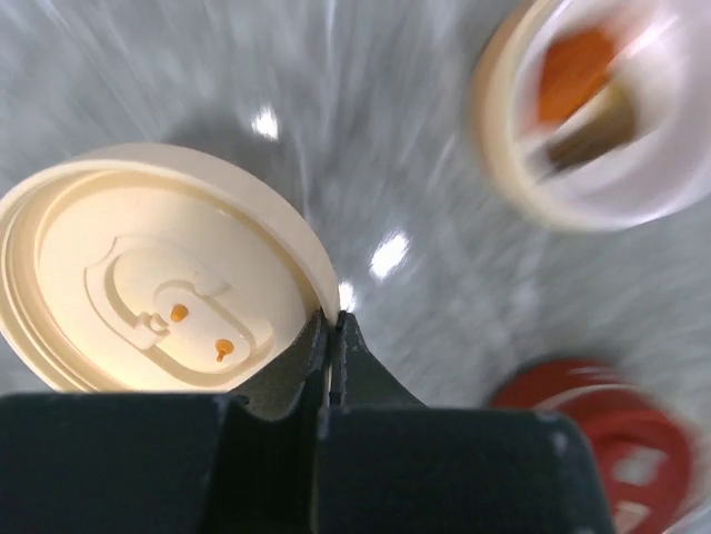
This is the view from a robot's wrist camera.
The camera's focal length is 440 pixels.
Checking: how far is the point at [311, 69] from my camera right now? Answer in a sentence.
Seen from the camera, the point at [311, 69] lies at a depth of 0.215 meters.
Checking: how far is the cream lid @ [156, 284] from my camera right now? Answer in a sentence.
Seen from the camera, the cream lid @ [156, 284] lies at a depth of 0.142 meters.
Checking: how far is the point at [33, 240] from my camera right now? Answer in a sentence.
Seen from the camera, the point at [33, 240] lies at a depth of 0.137 meters.
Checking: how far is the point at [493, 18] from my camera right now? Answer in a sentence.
Seen from the camera, the point at [493, 18] lies at a depth of 0.217 meters.
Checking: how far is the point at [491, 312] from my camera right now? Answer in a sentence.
Seen from the camera, the point at [491, 312] lies at a depth of 0.271 meters.
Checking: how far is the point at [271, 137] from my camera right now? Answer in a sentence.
Seen from the camera, the point at [271, 137] lies at a depth of 0.223 meters.
